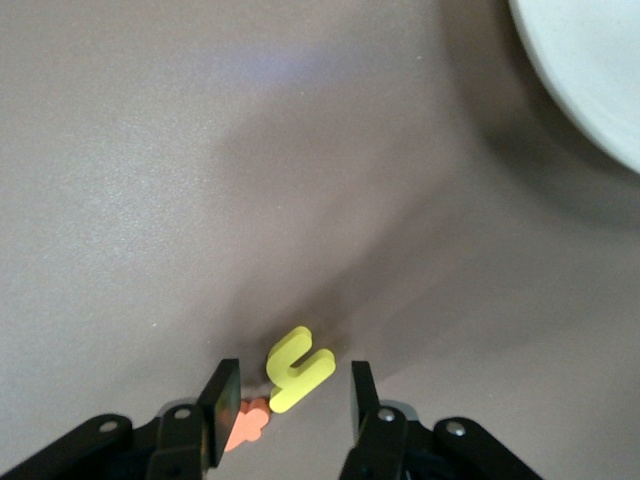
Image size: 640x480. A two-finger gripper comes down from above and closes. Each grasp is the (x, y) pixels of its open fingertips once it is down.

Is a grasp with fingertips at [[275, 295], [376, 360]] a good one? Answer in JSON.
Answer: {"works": false, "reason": "slips"}

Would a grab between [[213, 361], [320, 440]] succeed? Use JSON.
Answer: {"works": true}

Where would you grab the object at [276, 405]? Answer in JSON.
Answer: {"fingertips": [[219, 331], [361, 407]]}

